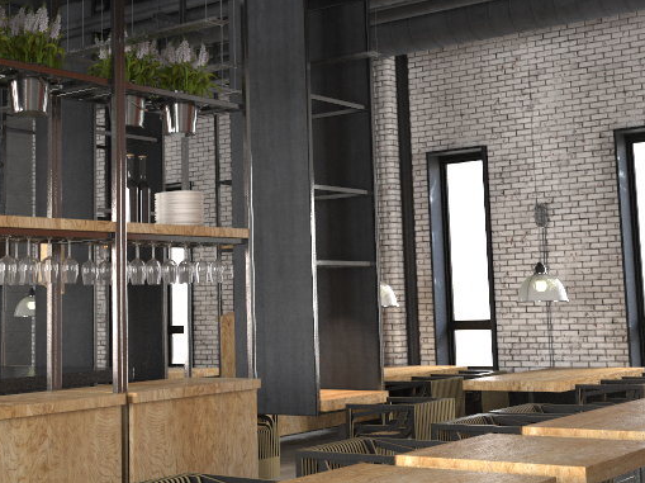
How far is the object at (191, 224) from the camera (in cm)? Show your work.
Edge pixels: (163, 224), (207, 224)
True size ≈ 29.3 cm
Size in the image = 207 − 163 = 44 px
Focal length ≈ 1120 px
Depth = focal length × true size ÷ size in the image = 1120 × 29.3 ÷ 44 = 745.8 cm
